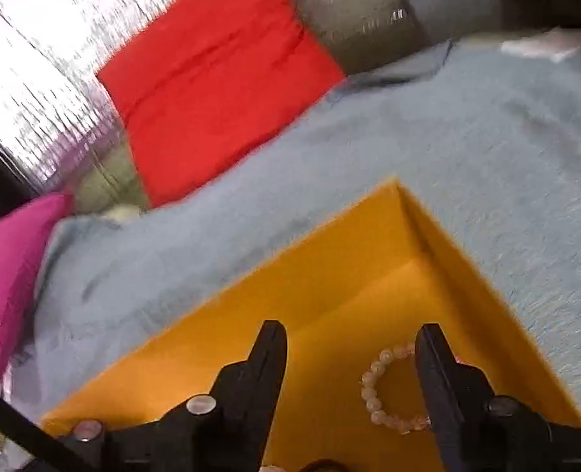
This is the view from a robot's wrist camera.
Between the spot at pixel (352,408) and the spot at pixel (242,383), the object deeper in the scene is the spot at pixel (352,408).
Of the spot at pixel (502,402) and the spot at pixel (314,406), the one with the larger depth is the spot at pixel (314,406).
Between the spot at pixel (513,320) and the spot at pixel (475,391), the one more in the foreground is the spot at pixel (475,391).
The spot at pixel (502,402) and the spot at pixel (352,408) are 13.3 centimetres apart.
Measured from the camera, the spot at pixel (58,198) is 61.5 centimetres away.
The estimated distance from the spot at pixel (242,383) to the spot at pixel (314,406) is 13.2 centimetres.
